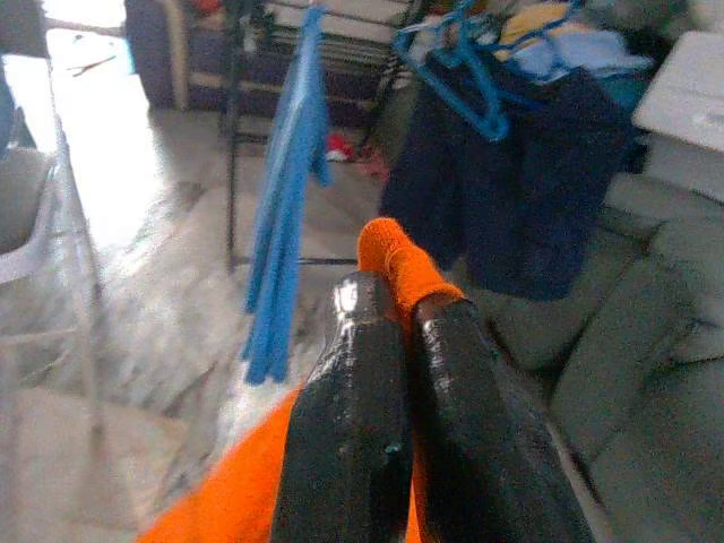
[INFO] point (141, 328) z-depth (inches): 38.7
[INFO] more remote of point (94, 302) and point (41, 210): point (94, 302)
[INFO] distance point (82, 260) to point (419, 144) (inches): 29.3
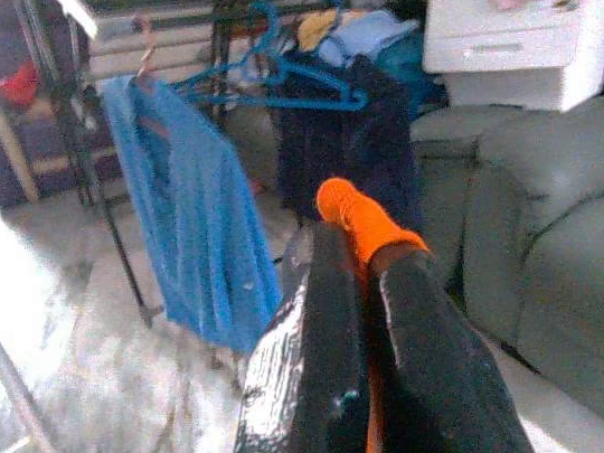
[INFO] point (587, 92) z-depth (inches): 42.4
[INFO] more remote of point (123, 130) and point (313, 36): point (313, 36)
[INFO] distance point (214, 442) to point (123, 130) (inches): 25.4
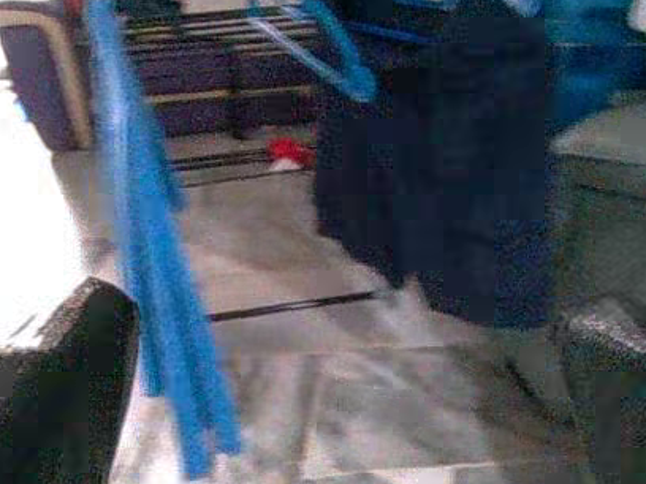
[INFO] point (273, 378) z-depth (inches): 45.1
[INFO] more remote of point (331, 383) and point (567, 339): point (331, 383)
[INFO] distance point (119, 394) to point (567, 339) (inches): 2.6
